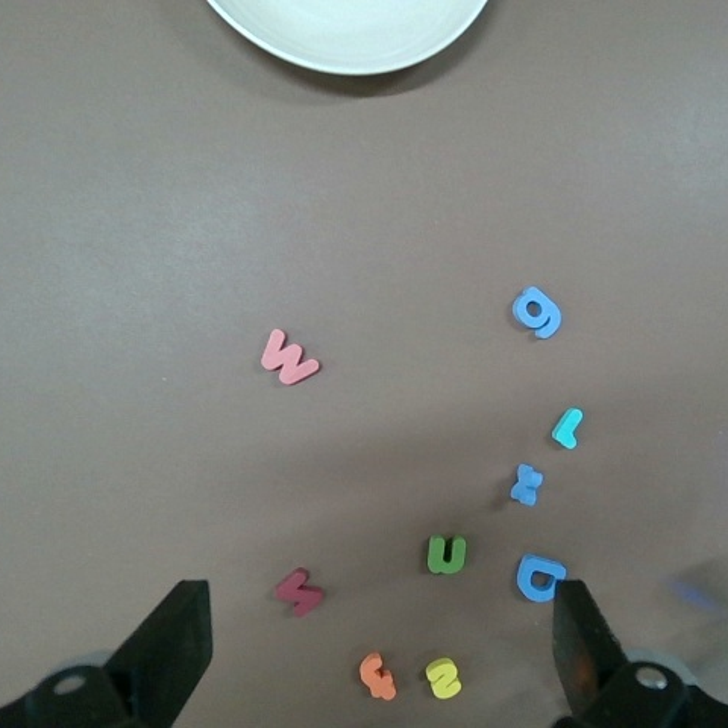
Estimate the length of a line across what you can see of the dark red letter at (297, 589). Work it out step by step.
Real span ~ 2.7 cm
Endpoints: (285, 577), (314, 606)
Span in the image = sqrt((314 - 285)**2 + (606 - 577)**2) = 41 px
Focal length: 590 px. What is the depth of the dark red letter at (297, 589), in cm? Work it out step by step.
Distance from the camera = focal length * real span / span in the image = 590 * 2.7 / 41 = 38.9 cm
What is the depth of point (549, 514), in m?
0.411
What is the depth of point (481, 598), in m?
0.405
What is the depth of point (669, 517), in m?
0.430
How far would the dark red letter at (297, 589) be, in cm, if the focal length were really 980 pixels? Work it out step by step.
Distance from the camera = focal length * real span / span in the image = 980 * 2.7 / 41 = 64.5 cm
